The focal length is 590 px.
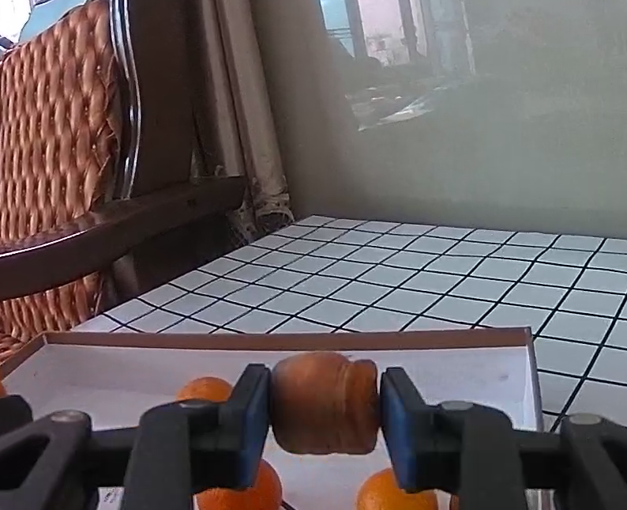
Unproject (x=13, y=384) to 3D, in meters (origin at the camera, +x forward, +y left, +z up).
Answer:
(0.359, 0.205, -0.089)

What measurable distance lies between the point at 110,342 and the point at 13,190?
0.693 metres

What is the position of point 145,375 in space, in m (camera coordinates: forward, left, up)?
(0.375, 0.111, -0.080)

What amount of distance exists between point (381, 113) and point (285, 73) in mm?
158

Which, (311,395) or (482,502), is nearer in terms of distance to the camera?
(482,502)

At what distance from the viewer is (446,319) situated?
0.425 metres

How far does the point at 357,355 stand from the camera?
0.326 metres

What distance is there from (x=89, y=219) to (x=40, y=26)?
518mm

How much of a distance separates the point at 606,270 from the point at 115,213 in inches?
20.27

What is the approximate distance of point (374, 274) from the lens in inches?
21.08

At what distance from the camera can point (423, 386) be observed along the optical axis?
317 mm

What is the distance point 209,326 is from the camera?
19.29 inches

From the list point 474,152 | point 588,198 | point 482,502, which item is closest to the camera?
point 482,502

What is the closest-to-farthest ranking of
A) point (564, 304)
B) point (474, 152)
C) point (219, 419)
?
point (219, 419)
point (564, 304)
point (474, 152)

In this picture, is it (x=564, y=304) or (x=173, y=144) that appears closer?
(x=564, y=304)

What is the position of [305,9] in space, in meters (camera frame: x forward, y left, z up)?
(0.705, 0.012, 0.310)

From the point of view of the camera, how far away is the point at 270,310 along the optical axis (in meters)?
0.502

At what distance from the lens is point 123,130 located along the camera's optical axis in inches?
27.93

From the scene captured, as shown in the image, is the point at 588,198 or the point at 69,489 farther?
the point at 588,198

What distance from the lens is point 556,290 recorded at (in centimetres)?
43.5

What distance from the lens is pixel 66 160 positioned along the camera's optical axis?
0.770 meters

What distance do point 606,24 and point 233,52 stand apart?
0.467 metres

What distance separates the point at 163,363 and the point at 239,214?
455 mm
